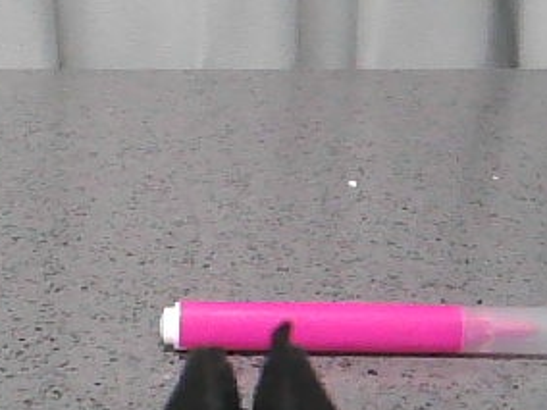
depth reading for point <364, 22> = 63.8 centimetres
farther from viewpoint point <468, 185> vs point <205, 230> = point <468, 185>
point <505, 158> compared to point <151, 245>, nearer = point <151, 245>
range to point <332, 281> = 36.2 centimetres
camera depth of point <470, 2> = 64.0 centimetres
